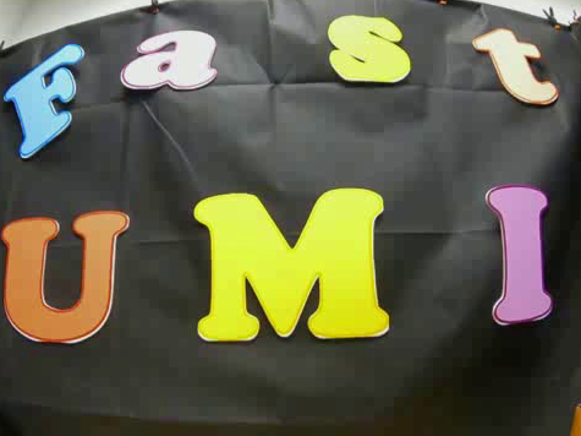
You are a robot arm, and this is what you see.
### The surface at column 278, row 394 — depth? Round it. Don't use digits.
fifty-nine centimetres

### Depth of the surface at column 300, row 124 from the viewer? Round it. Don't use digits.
seventy-five centimetres

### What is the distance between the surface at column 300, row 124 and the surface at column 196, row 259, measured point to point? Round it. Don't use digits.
thirty-five centimetres

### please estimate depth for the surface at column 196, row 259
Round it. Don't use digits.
sixty-six centimetres

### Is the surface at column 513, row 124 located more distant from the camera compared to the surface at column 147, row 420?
yes

